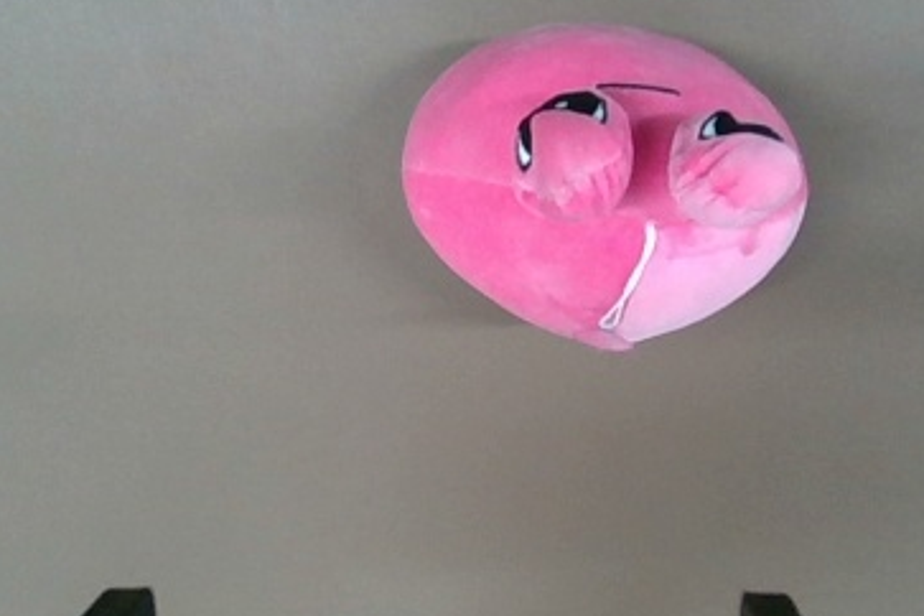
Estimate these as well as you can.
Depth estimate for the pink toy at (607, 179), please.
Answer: approximately 35.3cm
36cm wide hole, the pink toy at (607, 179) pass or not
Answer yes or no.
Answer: yes
